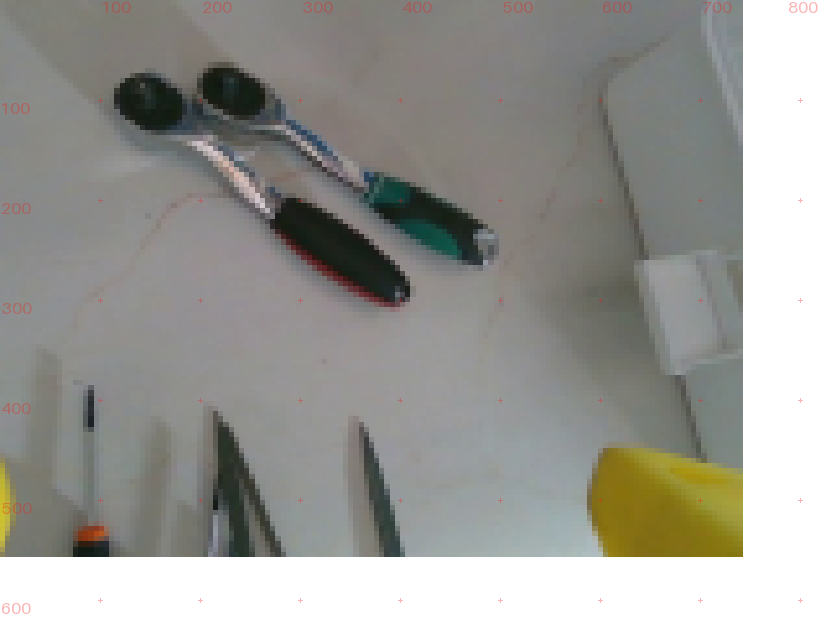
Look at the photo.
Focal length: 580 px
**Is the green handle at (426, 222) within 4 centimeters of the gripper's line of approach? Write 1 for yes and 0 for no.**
0

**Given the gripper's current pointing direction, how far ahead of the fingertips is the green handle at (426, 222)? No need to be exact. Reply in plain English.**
The green handle at (426, 222) lies ahead of the gripper tips, along the gripper axis, by 17 centimeters.

